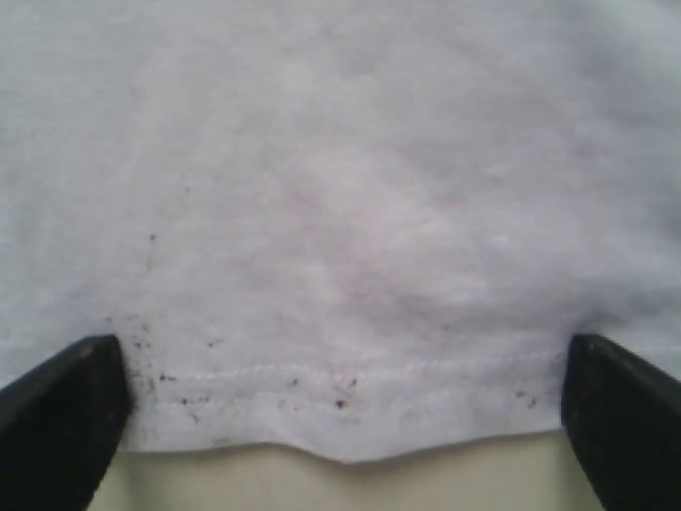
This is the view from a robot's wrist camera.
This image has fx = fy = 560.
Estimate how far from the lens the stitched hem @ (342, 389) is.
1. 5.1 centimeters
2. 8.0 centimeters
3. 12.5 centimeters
3. 12.5 centimeters
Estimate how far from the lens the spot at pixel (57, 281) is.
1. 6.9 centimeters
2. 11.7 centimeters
2. 11.7 centimeters
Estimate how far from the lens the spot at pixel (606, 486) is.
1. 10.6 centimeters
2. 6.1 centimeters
1. 10.6 centimeters
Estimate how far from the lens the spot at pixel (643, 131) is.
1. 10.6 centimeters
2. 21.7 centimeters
1. 10.6 centimeters
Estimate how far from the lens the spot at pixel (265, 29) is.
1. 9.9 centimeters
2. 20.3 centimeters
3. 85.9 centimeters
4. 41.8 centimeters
1. 9.9 centimeters
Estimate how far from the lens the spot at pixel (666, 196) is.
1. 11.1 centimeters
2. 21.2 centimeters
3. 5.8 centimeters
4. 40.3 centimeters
1. 11.1 centimeters
